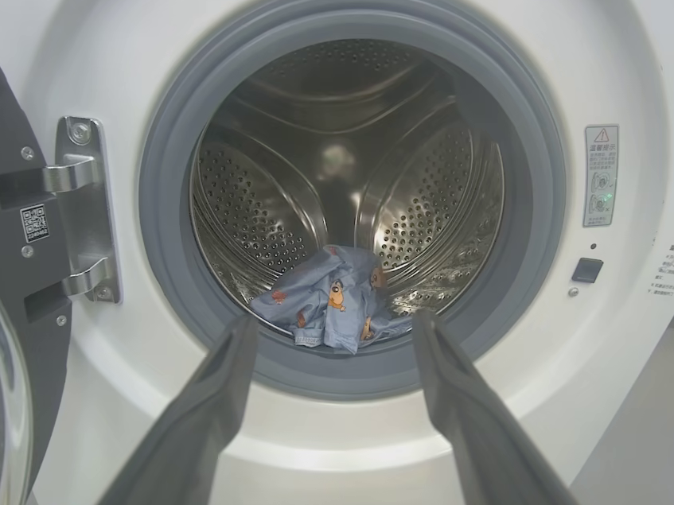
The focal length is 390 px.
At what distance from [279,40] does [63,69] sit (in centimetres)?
13.0

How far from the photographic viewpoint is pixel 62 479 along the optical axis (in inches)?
14.59

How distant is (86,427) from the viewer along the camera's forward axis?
341 millimetres

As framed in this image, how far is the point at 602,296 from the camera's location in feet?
1.071

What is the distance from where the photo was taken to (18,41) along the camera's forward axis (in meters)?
0.207

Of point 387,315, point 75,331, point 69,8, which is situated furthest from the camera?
point 387,315

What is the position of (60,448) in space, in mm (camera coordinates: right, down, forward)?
(-256, 181, 352)

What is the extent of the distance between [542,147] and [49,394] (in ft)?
1.240

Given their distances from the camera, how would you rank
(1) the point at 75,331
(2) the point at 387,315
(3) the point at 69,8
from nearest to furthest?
(3) the point at 69,8 < (1) the point at 75,331 < (2) the point at 387,315

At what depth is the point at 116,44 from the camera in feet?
0.744

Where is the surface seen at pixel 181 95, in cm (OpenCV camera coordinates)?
(-9.7, -9.9, 24.2)

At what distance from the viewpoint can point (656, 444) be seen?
0.732 metres

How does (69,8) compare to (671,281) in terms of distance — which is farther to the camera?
(671,281)

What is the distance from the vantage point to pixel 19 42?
0.678 feet

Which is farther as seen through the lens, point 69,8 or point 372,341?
point 372,341

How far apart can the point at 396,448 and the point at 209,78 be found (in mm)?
368

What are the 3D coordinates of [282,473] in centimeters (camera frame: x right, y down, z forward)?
(-5.3, 21.7, 37.7)

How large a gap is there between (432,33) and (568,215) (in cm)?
17.4

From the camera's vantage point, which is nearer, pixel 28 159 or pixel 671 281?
pixel 28 159

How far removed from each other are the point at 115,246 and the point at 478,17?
0.290 m

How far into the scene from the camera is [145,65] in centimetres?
23.4

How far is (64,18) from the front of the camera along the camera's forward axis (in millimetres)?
207

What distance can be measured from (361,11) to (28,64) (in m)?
0.193
